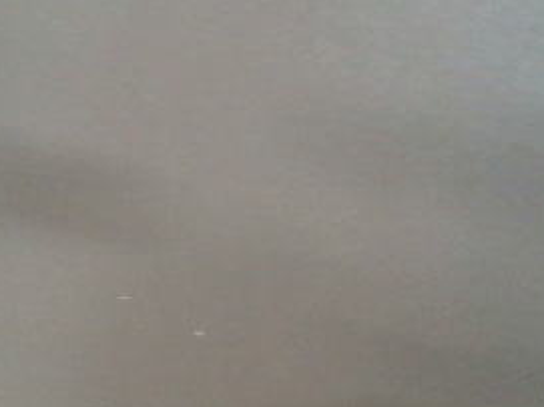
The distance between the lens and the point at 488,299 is 13.4 in.
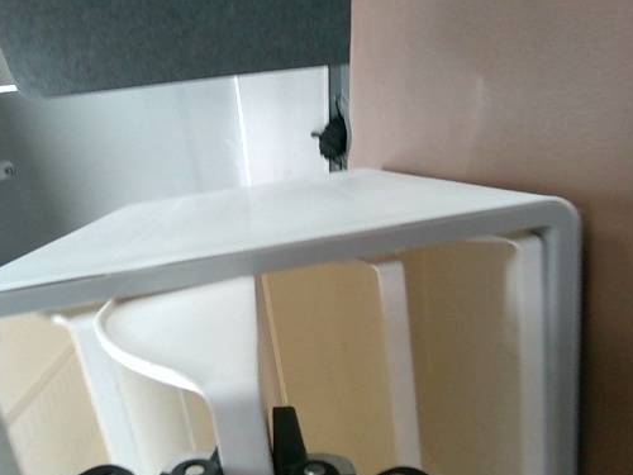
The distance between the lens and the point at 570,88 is 9.3 in.
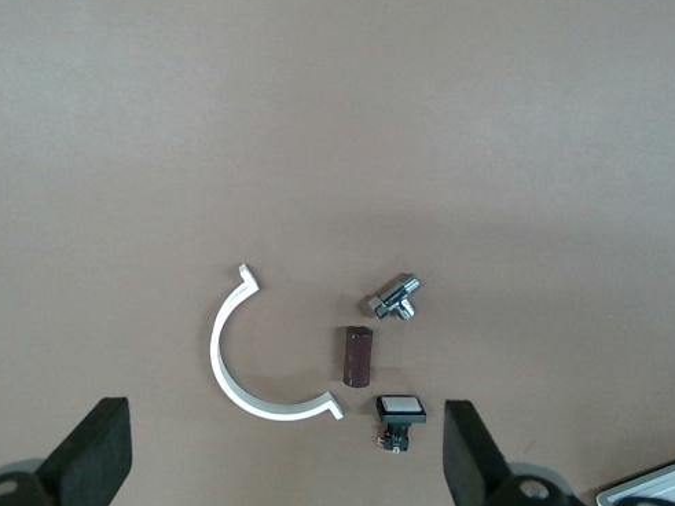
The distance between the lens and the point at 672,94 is 23.8 in.
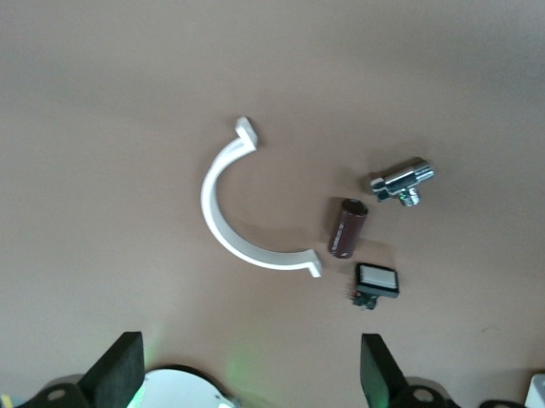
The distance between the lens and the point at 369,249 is 16.8 in.
